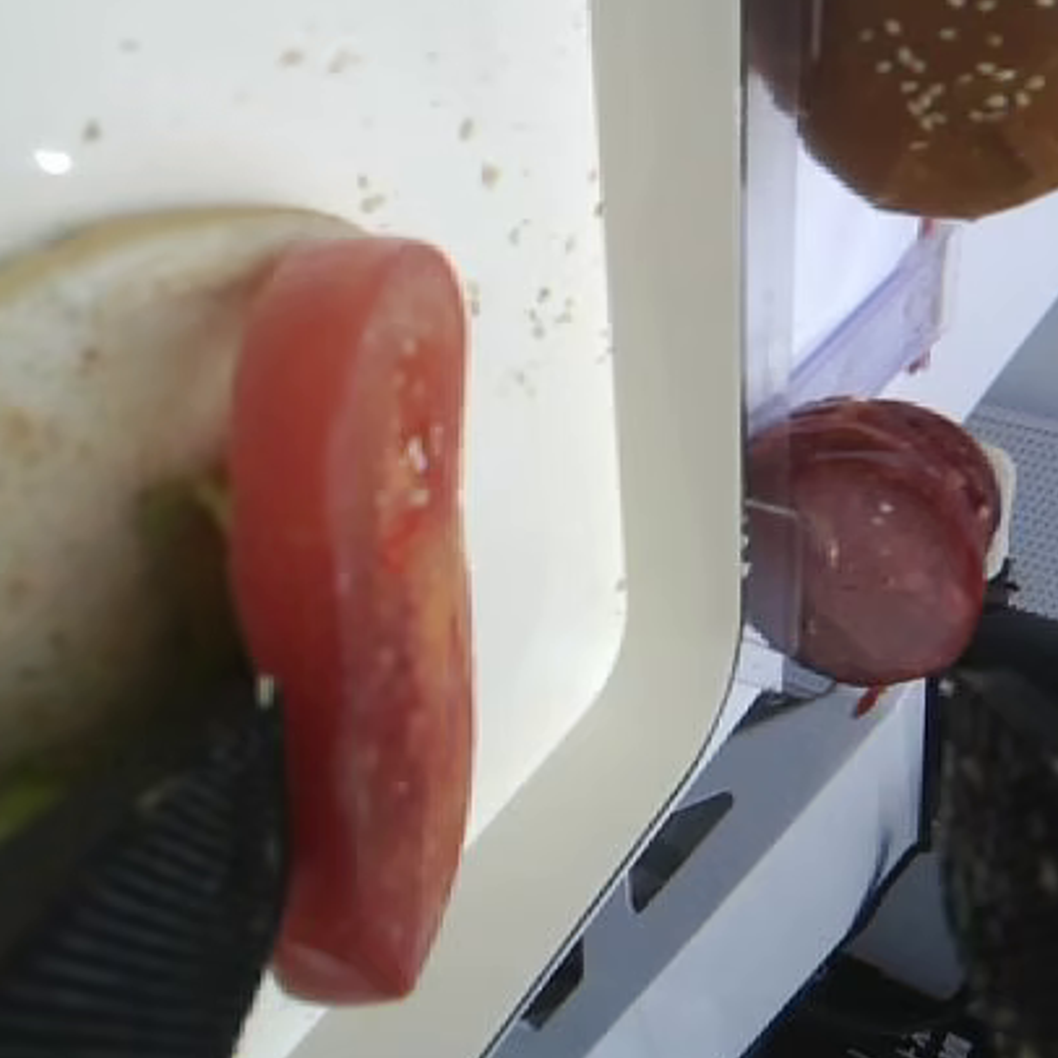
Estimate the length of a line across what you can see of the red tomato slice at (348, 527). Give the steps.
True span ≈ 8.2 cm
Edge pixels: (344, 241), (355, 999)
Span in pixels = √((355 - 344)² + (999 - 241)²) = 758 px
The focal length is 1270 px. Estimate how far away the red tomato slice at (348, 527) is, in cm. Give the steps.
Depth = focal length · true span / span in pixels = 1270 · 8.2 / 758 = 13.7 cm
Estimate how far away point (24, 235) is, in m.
0.13
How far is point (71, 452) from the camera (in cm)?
13.1
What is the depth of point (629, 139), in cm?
22.2
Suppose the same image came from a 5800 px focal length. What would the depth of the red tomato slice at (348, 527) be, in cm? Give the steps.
Depth = focal length · true span / span in pixels = 5800 · 8.2 / 758 = 62.7 cm
